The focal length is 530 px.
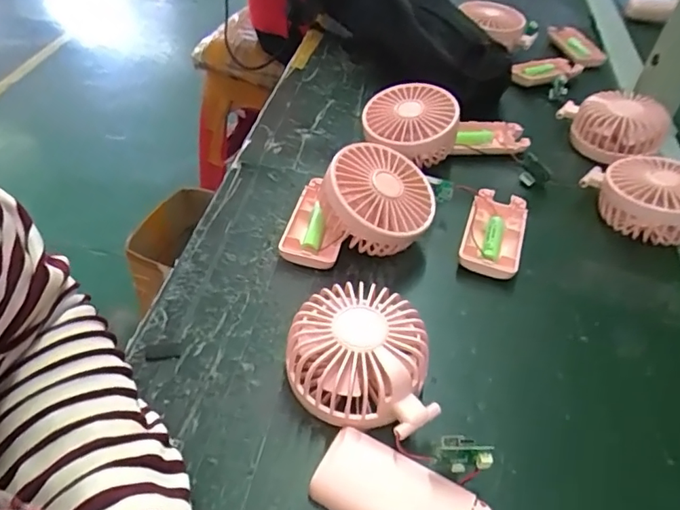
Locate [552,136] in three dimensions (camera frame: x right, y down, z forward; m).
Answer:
(0.235, -0.131, 0.581)

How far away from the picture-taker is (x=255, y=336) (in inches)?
14.30

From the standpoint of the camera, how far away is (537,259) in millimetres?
425

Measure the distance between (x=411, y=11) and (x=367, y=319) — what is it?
370 millimetres

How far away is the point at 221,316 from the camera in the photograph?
37.5cm

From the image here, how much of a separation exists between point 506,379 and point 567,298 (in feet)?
0.307

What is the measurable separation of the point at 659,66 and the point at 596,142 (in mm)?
126

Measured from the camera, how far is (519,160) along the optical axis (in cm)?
51.3

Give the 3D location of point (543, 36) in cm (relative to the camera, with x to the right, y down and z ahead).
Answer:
(27.9, -29.9, 71.8)

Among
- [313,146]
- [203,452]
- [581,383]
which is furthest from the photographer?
[313,146]

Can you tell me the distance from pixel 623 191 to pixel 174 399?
38.6 centimetres

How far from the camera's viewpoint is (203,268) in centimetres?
40.1

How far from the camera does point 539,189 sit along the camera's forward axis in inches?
19.75

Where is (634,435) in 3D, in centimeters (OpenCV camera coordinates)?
(18.2, 11.2, 32.5)

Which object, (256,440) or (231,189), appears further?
(231,189)

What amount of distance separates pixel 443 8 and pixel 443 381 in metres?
0.440

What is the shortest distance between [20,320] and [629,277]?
0.424 meters

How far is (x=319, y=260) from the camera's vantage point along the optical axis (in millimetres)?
399

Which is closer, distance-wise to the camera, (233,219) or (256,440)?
(256,440)

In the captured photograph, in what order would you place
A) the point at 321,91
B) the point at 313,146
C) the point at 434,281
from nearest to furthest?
the point at 434,281
the point at 313,146
the point at 321,91

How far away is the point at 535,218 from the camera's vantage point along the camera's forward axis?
45.5 cm

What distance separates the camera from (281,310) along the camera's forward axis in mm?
379

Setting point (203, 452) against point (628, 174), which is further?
point (628, 174)
